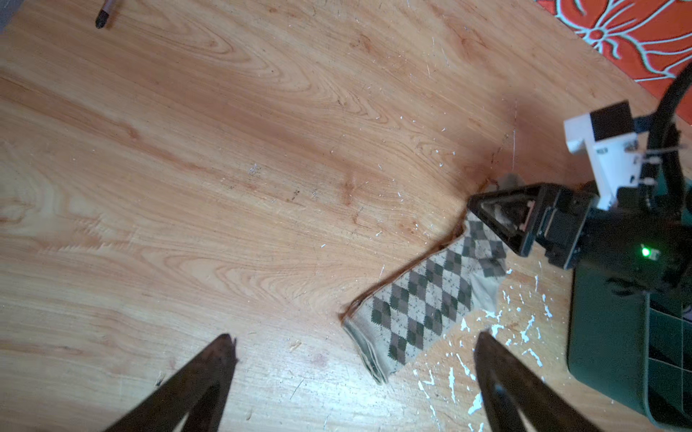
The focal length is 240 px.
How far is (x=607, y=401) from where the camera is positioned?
36.6 cm

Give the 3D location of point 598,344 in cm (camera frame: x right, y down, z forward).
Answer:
(32.8, 17.1, 32.3)

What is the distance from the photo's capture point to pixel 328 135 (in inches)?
11.01

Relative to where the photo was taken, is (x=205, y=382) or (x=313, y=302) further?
(x=313, y=302)

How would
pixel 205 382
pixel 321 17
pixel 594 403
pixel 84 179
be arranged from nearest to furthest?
pixel 205 382
pixel 84 179
pixel 321 17
pixel 594 403

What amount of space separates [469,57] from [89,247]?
488 mm

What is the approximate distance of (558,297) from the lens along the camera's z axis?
0.360 meters

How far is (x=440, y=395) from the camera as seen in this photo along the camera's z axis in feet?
0.933

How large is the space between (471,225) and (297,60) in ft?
0.939

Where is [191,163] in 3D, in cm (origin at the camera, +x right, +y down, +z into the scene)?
(-15.6, -4.1, 23.4)

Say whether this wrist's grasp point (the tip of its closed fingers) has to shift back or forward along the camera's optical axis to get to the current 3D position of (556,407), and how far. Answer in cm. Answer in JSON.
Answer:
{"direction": "back", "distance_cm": 3.3}

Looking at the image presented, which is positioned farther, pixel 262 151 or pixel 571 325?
pixel 571 325

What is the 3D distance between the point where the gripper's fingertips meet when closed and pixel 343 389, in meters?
0.202

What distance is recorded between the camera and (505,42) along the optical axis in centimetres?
38.6

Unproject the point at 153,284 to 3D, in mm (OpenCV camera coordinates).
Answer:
(-176, 63, 215)

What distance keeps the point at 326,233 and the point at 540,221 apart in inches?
7.90

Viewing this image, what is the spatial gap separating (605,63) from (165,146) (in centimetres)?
73.4

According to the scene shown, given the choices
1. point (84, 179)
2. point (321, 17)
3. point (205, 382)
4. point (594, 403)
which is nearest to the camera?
point (205, 382)

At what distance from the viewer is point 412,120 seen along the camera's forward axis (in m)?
0.317

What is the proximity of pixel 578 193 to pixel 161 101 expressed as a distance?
0.388m

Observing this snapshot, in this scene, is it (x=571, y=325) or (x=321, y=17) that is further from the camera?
(x=571, y=325)

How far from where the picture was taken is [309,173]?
26.8 centimetres

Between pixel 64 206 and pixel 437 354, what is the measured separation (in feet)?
1.281

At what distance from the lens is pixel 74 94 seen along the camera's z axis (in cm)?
21.3

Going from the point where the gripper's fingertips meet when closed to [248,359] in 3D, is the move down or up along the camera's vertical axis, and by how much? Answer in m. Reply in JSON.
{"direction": "down", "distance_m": 0.083}

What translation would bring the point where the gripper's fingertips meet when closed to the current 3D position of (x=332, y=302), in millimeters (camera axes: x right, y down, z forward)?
(-19, 43, 165)

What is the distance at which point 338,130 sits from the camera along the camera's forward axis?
28.4 cm
